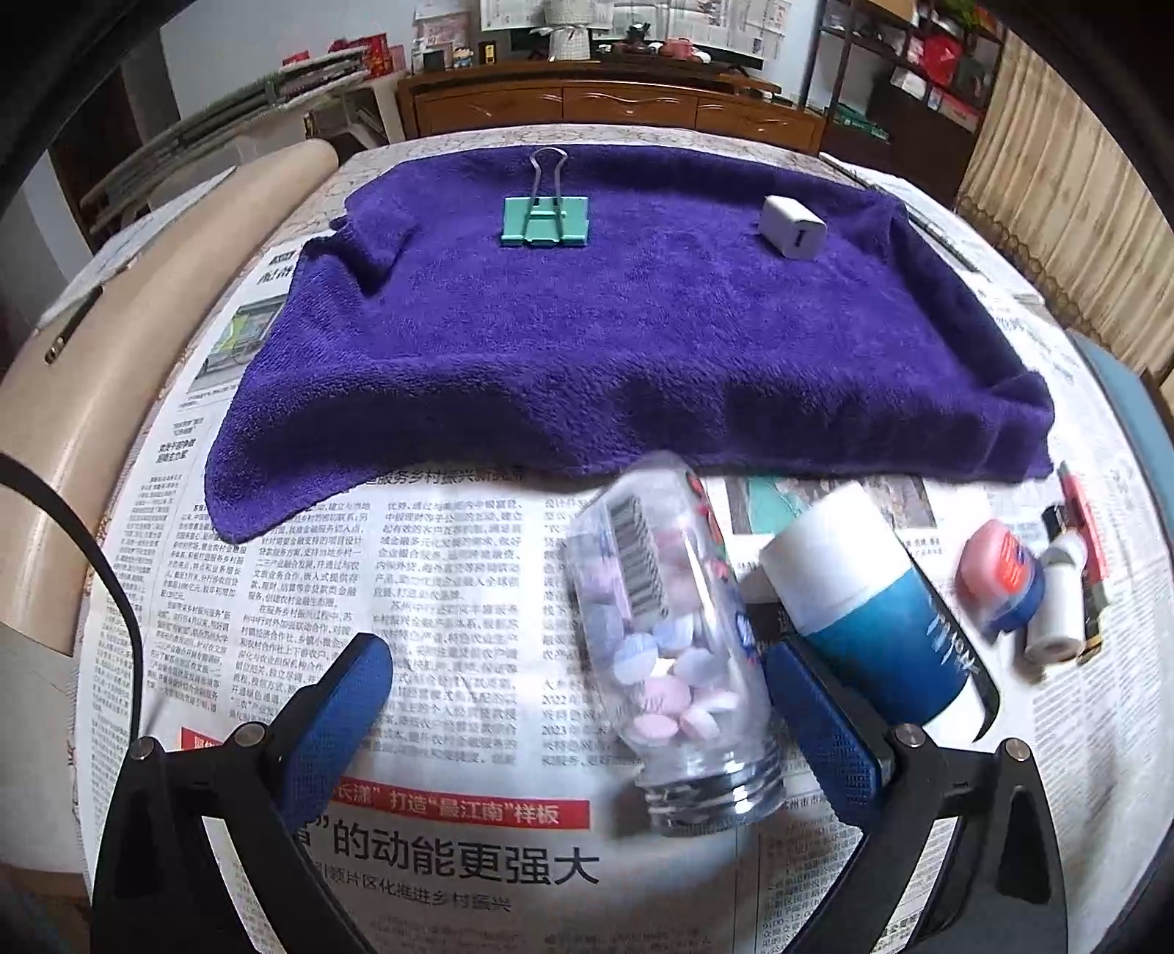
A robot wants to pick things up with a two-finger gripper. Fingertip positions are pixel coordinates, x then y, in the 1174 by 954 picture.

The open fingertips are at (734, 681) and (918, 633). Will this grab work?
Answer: No

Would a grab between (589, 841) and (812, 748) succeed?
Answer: Yes

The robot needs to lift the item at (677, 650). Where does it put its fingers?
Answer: [[546, 688], [764, 629]]

